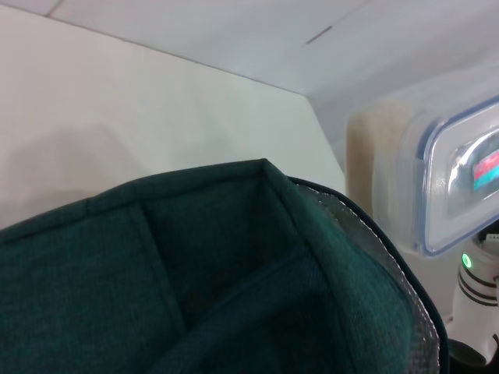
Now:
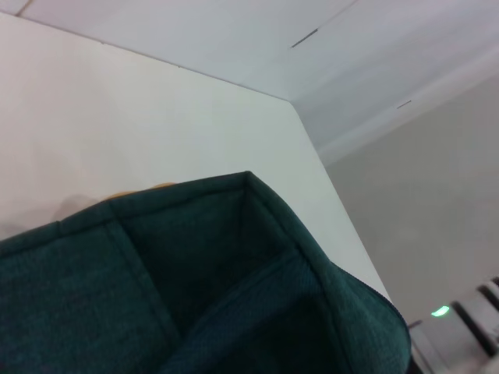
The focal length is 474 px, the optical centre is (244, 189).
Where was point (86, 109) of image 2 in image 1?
[108, 103]
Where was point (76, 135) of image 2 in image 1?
[97, 128]
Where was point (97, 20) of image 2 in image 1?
[119, 19]
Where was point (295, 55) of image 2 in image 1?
[310, 51]
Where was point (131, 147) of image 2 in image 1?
[149, 140]
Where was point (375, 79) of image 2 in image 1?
[391, 74]
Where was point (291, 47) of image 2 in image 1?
[305, 43]
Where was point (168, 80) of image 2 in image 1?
[185, 76]
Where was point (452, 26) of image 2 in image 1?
[468, 22]
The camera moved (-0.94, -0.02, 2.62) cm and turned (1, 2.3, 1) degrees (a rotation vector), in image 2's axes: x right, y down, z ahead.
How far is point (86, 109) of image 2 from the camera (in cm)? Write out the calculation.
Same point in image 1: (108, 103)
Lens distortion: small
Corrected for the turn = (108, 103) rotated by (-1, -2.3, -1) degrees = (86, 113)
Shift in y = 113 - 109 = 4 px, too small to triangulate
Estimated depth: about 43.5 cm
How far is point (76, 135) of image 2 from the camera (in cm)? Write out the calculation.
Same point in image 1: (97, 128)
Lens distortion: small
Corrected for the turn = (97, 128) rotated by (-1, -2.3, -1) degrees = (75, 138)
Shift in y = 138 - 135 = 3 px, too small to triangulate
Estimated depth: about 40.9 cm
